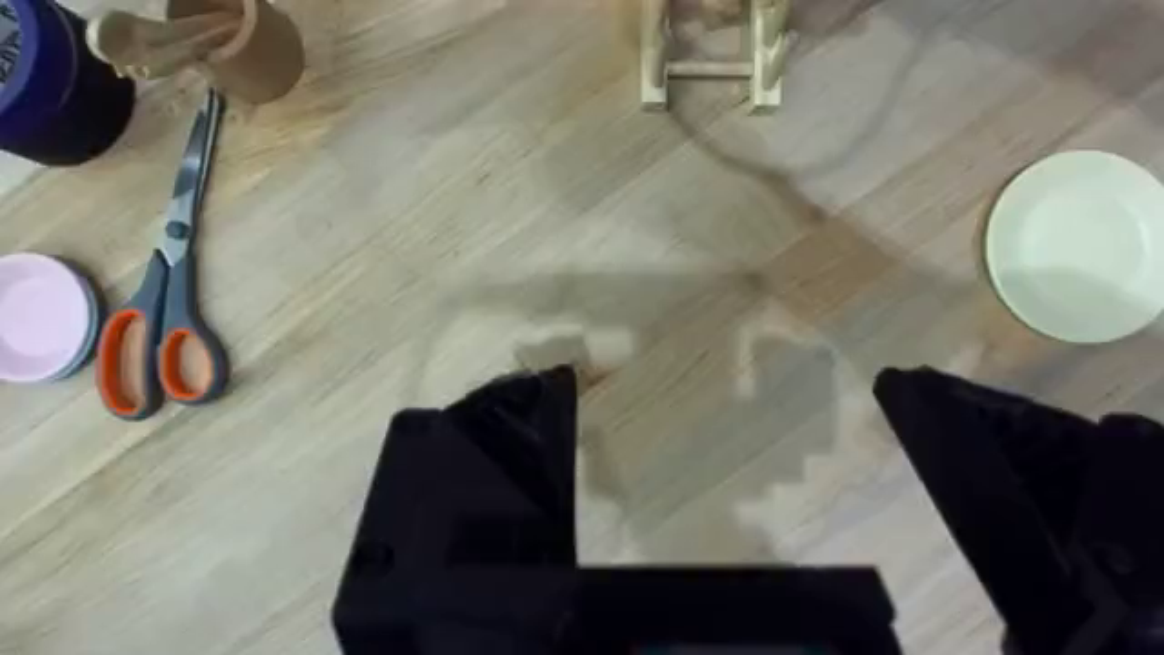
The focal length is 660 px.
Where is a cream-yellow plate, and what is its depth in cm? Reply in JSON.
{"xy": [1077, 217], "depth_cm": 39.5}
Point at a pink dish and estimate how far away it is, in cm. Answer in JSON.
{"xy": [46, 308], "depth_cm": 41.2}
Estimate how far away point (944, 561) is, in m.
0.396
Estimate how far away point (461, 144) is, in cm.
41.6
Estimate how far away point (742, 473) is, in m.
0.402
